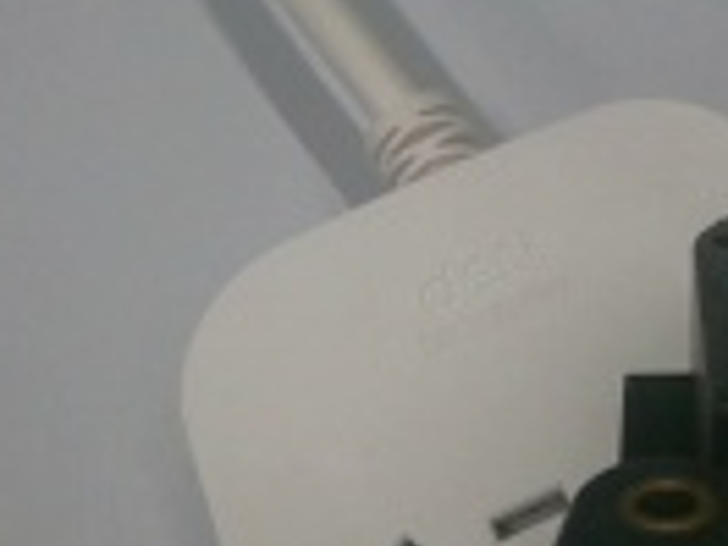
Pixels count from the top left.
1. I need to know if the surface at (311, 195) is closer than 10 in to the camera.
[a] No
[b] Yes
[b]
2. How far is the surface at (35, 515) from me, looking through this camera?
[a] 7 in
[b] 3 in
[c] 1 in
[a]
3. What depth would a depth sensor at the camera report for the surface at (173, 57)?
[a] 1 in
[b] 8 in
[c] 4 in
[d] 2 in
[b]
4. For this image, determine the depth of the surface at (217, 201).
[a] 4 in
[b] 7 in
[b]
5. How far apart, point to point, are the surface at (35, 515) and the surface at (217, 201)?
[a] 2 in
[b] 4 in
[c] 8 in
[a]
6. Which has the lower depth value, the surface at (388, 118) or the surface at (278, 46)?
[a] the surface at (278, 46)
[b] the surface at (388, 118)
[b]
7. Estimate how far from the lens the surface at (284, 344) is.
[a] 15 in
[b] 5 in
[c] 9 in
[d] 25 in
[b]
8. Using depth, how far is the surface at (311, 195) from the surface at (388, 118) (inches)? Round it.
1 in.
